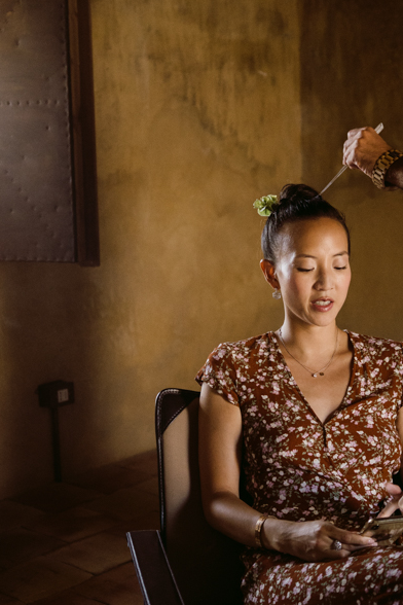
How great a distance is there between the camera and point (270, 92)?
5.21 m

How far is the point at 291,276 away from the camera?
217 centimetres

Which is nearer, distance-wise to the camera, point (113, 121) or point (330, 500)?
point (330, 500)

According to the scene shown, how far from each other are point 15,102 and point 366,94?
232 centimetres

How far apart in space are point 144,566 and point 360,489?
550mm

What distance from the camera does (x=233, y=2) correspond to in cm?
492

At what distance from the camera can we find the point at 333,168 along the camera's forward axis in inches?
208

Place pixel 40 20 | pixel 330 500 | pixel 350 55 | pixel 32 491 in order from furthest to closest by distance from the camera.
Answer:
pixel 350 55
pixel 32 491
pixel 40 20
pixel 330 500

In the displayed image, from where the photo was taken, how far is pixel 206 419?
2130 millimetres

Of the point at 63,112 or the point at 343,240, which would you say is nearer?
the point at 343,240

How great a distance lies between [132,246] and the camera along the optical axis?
4566 millimetres

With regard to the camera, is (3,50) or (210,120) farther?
(210,120)

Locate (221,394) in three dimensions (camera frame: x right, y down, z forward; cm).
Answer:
(5, 22, 213)

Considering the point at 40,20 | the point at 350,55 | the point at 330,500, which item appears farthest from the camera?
the point at 350,55

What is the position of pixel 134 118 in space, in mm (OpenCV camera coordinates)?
(-343, -934, 4497)

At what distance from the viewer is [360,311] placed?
209 inches

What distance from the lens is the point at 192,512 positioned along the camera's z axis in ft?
6.90

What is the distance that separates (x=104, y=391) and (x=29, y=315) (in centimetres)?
62

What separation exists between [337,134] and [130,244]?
1.54 metres

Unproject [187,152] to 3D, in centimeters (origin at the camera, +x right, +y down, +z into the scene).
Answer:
(-8, -81, 478)

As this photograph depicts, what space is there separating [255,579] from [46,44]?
2319mm

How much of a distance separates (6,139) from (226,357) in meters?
1.82

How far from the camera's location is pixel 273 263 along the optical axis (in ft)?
7.44
